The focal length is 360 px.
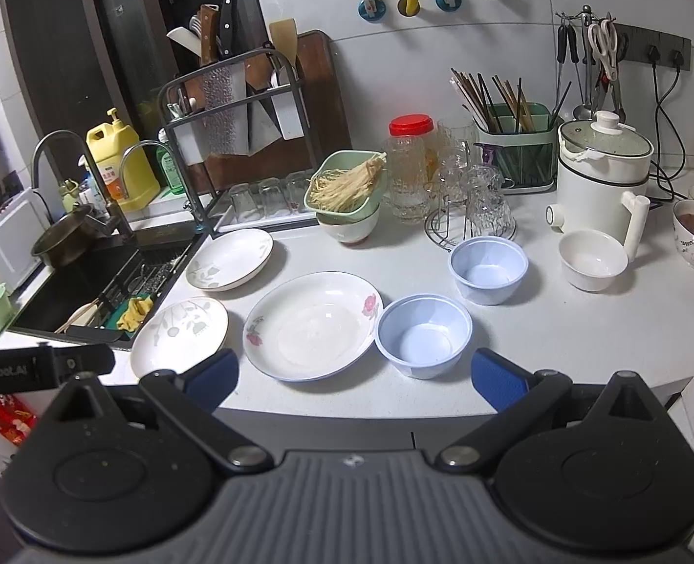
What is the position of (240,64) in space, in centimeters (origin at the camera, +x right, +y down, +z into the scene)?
(-19.3, -38.3, 54.1)

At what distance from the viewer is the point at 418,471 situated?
53 millimetres

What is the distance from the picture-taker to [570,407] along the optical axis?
0.076 metres

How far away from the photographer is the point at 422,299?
0.469 metres

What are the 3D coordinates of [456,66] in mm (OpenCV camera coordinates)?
(226, -443, 628)

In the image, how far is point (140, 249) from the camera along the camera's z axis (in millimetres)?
910

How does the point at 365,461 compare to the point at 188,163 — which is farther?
the point at 188,163

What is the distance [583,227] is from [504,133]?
24.1 centimetres

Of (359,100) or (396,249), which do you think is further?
(359,100)

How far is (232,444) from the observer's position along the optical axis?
0.060 meters

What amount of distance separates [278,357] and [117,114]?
38.82 inches

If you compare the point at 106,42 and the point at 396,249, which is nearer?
the point at 396,249

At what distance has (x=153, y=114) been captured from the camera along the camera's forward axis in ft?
3.044

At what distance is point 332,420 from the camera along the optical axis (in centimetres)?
41.3

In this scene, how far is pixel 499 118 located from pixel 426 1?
28.2 centimetres

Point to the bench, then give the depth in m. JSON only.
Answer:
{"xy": [569, 323], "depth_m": 0.425}

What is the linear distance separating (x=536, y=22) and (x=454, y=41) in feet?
0.622

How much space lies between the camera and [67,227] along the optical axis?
3.110ft
